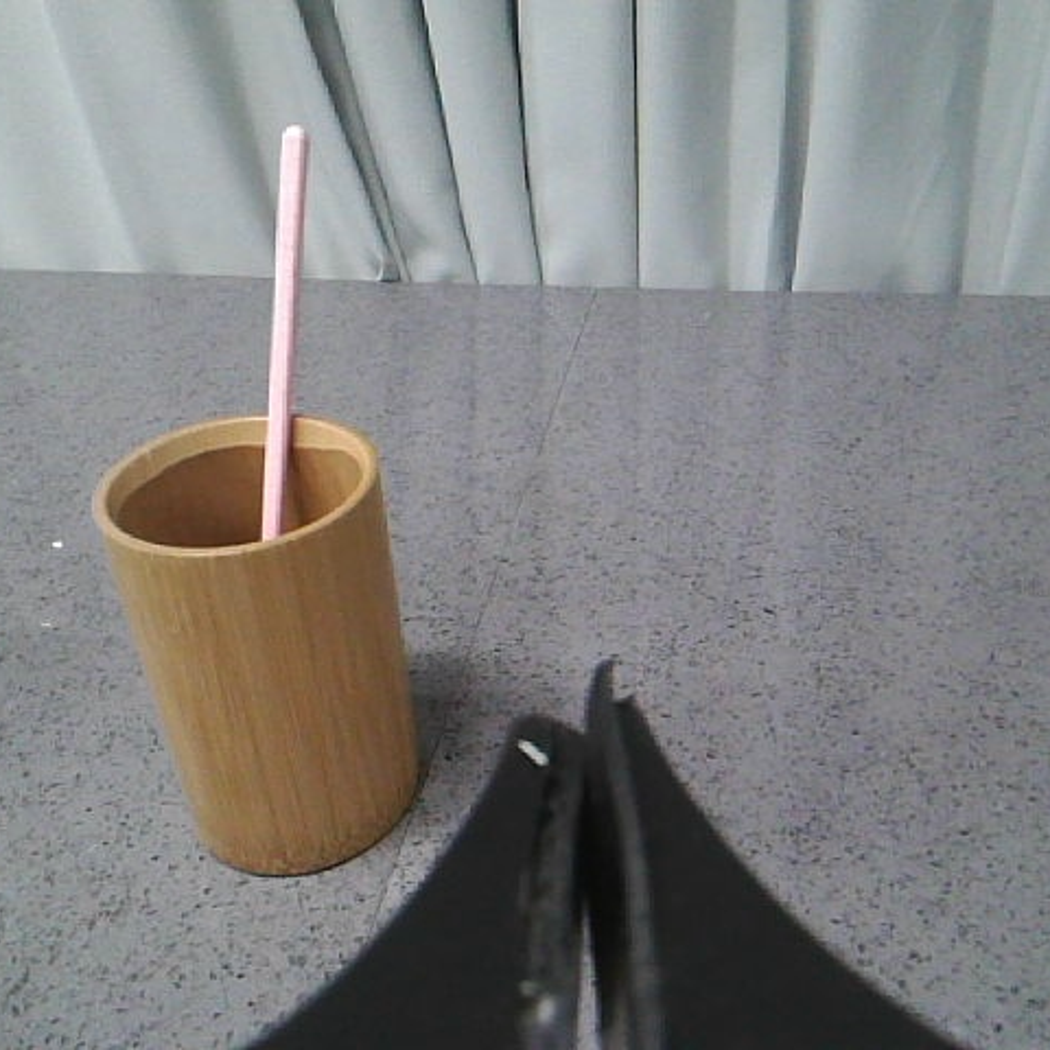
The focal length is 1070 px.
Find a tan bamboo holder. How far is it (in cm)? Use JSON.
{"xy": [272, 655], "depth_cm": 30.9}
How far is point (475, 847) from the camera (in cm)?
8.5
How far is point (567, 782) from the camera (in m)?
0.097
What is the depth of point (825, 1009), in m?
0.064
